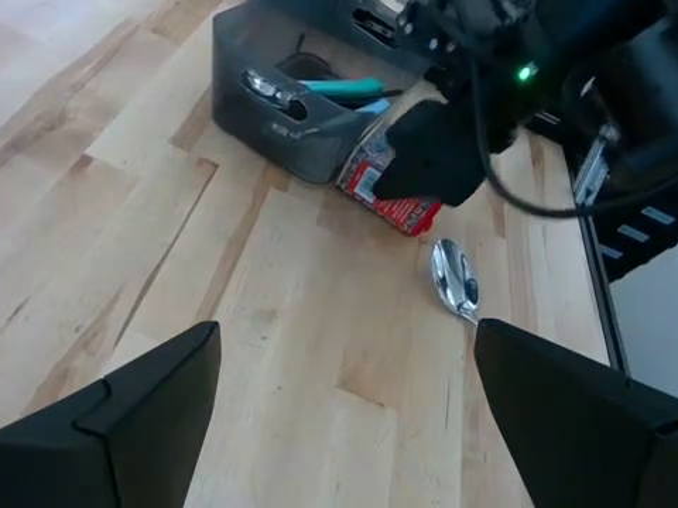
the surface at column 12, row 352 range from camera	22.5 centimeters
measured distance the surface at column 660, row 233 to the surface at column 267, row 71	60.7 centimeters
the surface at column 240, row 474–the surface at column 12, row 352 distance	13.6 centimeters
the surface at column 240, row 474 distance from lens	23.6 centimeters
the surface at column 79, row 148 or the surface at column 177, row 361 nearer camera	the surface at column 177, row 361
